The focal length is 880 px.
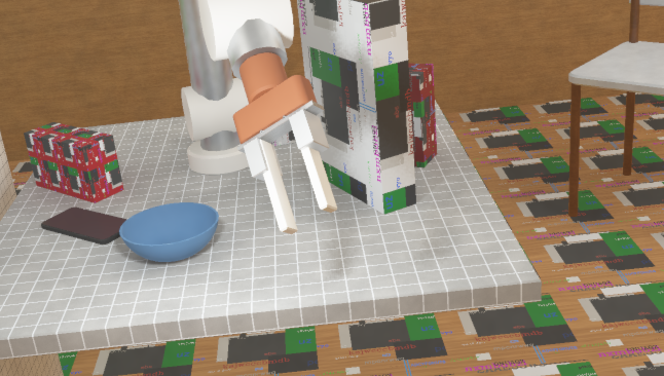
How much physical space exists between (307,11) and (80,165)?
16.93 inches

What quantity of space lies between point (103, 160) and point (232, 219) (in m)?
0.26

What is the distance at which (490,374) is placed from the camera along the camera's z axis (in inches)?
81.14

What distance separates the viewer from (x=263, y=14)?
1.04 metres

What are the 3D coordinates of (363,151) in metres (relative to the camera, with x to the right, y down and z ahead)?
(0.044, -0.052, 1.248)

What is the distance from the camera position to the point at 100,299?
1091 millimetres

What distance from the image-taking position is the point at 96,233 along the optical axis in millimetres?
1255

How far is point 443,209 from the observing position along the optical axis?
4.085 ft

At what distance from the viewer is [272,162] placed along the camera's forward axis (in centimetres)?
101.1

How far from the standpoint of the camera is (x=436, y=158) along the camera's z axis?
1423 millimetres

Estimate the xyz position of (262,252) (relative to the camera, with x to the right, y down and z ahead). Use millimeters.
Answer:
(-93, 86, 1172)

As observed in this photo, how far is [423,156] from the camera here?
1384 mm

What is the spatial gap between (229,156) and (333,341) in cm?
94.4

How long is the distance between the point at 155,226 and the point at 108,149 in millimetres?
219

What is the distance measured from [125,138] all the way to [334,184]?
512mm

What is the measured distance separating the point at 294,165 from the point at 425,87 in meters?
0.25

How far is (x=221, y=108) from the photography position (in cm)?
141.6

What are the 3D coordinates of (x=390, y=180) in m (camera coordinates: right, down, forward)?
(0.081, -0.011, 1.231)
